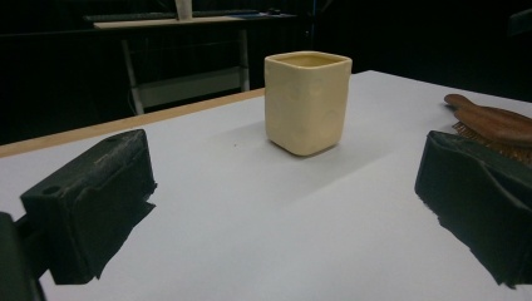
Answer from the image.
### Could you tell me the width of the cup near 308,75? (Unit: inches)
~3.8 inches

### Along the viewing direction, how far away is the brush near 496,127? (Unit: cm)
~30.2 centimetres

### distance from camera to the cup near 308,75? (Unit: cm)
~28.0 centimetres

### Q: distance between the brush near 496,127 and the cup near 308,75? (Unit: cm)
~22.1 centimetres

